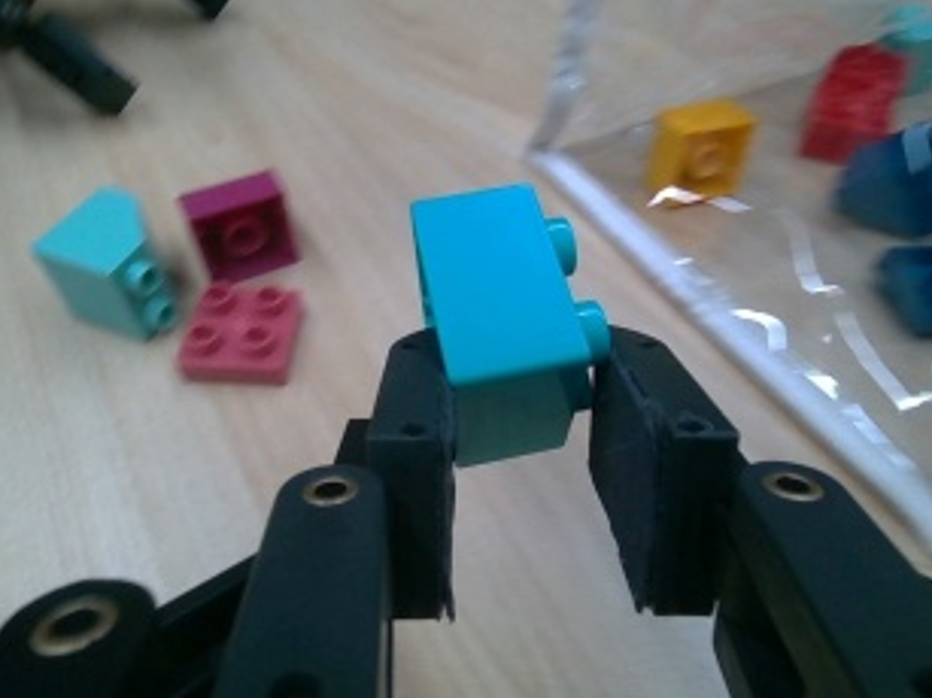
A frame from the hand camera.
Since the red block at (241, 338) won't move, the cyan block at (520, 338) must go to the left in the image to meet it.
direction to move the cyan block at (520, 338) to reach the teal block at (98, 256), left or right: left
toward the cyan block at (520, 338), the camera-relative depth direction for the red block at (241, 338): closer
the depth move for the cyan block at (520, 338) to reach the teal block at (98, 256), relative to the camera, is farther
